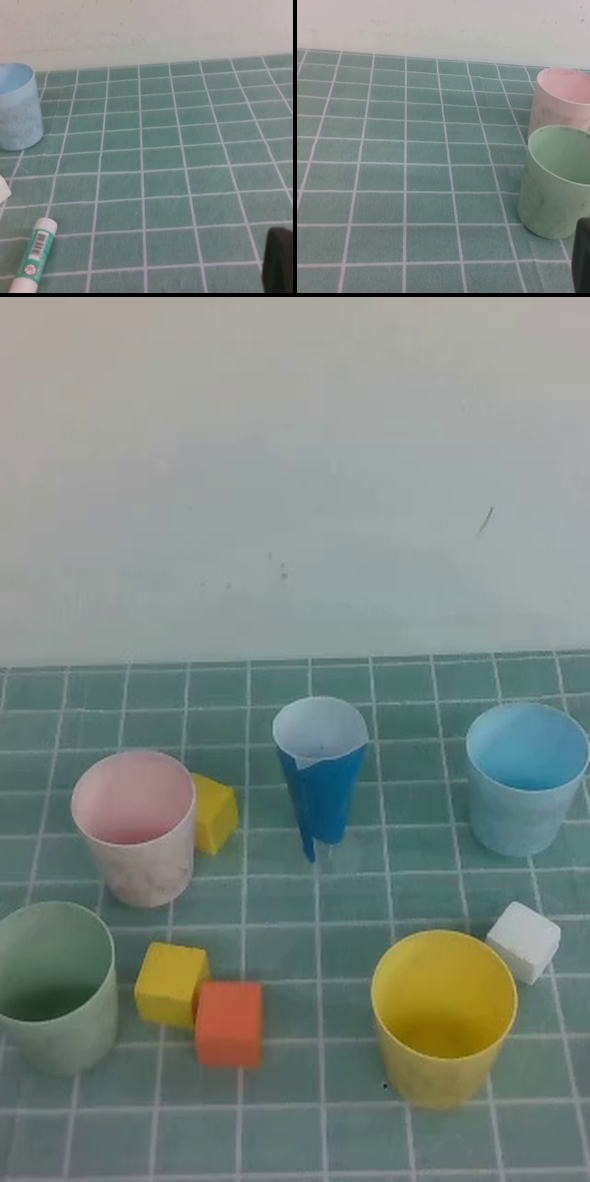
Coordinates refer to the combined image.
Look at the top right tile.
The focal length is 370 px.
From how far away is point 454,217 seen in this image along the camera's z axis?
0.363 metres

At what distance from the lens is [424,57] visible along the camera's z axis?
2.078 ft

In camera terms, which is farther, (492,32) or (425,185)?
(492,32)

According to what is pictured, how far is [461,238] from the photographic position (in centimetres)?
34.3

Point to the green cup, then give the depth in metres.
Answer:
(566, 183), 0.295 metres

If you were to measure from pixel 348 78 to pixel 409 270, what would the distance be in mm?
331

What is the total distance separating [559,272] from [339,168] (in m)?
0.242

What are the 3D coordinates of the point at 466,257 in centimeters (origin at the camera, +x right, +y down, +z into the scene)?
(2.1, 9.9, 32.8)

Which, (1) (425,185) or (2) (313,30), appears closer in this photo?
(1) (425,185)

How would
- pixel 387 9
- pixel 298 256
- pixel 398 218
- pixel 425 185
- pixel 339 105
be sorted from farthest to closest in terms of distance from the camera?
pixel 387 9, pixel 339 105, pixel 425 185, pixel 398 218, pixel 298 256

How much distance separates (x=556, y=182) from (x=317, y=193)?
0.746ft

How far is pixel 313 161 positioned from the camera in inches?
15.99

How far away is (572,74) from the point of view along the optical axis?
1.467 ft

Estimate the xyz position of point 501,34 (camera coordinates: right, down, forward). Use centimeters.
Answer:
(9.6, -18.7, 61.9)

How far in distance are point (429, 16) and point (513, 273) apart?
0.424 m

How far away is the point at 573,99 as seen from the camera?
0.451m

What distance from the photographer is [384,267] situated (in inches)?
12.37

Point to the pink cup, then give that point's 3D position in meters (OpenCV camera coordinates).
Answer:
[567,104], at (0.133, -0.045, 0.396)

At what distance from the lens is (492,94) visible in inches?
22.19
